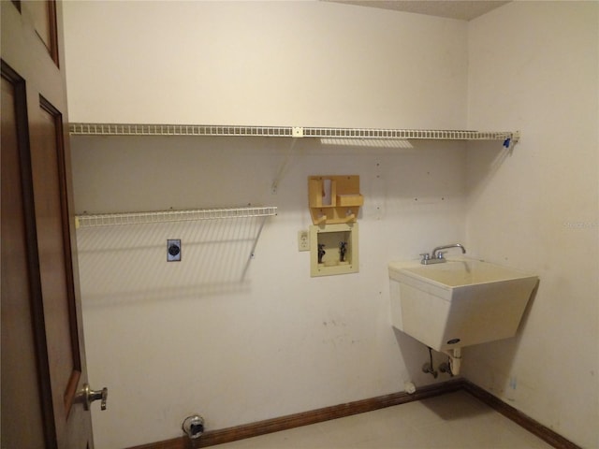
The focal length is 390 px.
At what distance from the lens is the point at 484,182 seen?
94.2 inches

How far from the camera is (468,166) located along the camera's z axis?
2504mm

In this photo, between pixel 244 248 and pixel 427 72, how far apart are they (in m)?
1.51

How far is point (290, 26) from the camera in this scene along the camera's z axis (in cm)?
203

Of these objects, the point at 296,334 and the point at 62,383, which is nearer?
the point at 62,383

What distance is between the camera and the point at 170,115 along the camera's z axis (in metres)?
1.88

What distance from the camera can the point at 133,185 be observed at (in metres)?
1.87

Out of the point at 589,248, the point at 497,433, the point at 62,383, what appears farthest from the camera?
the point at 497,433

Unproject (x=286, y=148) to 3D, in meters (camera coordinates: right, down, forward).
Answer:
(-0.07, -0.42, 2.11)

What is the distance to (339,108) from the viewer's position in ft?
7.07

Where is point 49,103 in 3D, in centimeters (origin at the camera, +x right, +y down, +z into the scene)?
(-52, -25, 80)

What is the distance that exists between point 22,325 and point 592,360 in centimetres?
225

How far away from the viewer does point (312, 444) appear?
6.86 feet

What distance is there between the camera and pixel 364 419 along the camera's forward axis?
2.30 metres

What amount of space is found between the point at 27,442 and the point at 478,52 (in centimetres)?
270

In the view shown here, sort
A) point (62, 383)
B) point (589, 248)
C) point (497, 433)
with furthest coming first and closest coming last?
point (497, 433)
point (589, 248)
point (62, 383)

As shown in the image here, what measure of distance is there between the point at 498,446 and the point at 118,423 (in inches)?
77.8

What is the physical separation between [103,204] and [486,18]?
2.37 metres

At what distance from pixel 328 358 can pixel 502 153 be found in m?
1.58

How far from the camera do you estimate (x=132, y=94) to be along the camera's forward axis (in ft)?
5.97

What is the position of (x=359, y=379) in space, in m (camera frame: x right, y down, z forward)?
(0.37, 0.95, 2.37)

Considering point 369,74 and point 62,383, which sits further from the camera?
point 369,74

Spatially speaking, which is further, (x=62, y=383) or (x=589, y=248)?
(x=589, y=248)
